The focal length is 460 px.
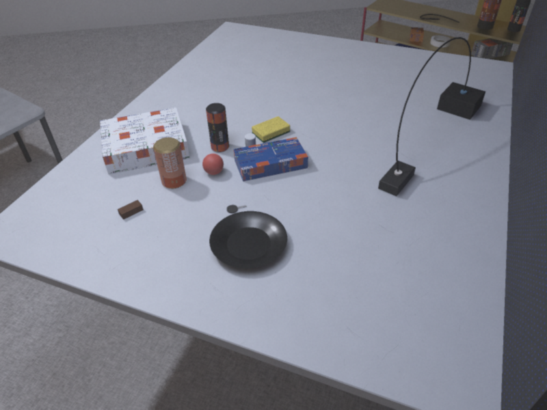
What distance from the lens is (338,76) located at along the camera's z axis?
5.335 ft

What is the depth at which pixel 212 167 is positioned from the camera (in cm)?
119.9

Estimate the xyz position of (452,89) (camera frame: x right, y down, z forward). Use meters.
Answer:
(0.559, -0.360, 1.438)

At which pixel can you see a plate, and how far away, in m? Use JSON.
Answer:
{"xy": [248, 239], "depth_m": 1.058}

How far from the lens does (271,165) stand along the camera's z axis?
3.956ft

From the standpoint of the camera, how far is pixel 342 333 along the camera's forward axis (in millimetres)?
882

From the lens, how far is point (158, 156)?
1.127 meters

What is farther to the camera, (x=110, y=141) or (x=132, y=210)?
(x=110, y=141)

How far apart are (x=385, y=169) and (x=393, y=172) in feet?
0.199

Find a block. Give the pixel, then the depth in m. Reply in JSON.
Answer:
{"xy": [130, 209], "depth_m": 1.117}

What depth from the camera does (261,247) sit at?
1040 mm

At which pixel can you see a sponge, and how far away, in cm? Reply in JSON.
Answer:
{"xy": [271, 129], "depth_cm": 134.5}

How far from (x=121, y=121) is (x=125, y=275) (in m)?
0.525

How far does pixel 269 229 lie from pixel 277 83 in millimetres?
709

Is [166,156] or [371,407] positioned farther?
[371,407]

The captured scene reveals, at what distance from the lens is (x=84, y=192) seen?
1.194 m

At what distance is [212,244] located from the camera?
1030 mm

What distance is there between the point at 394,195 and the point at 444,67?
757 millimetres

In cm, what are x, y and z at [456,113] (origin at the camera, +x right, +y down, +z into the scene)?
(56.6, -28.2, 142.3)

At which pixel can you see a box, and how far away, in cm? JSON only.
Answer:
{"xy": [139, 139], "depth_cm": 126.0}

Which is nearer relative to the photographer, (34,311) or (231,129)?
(231,129)
